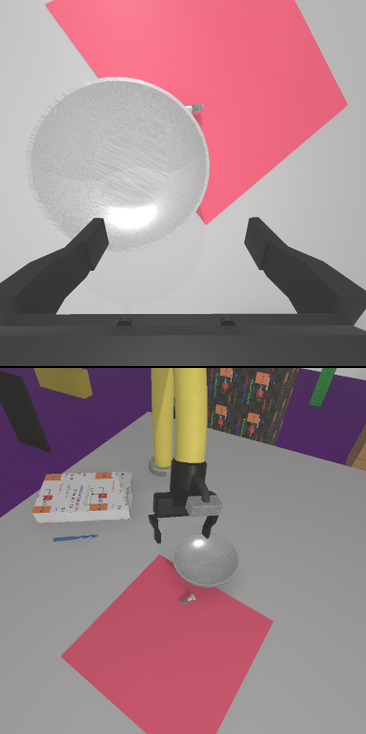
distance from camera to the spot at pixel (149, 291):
16.1 cm
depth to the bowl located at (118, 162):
14.3 cm
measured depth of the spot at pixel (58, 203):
11.0 cm
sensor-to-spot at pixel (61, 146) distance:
11.5 cm
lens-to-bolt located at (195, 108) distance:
15.5 cm
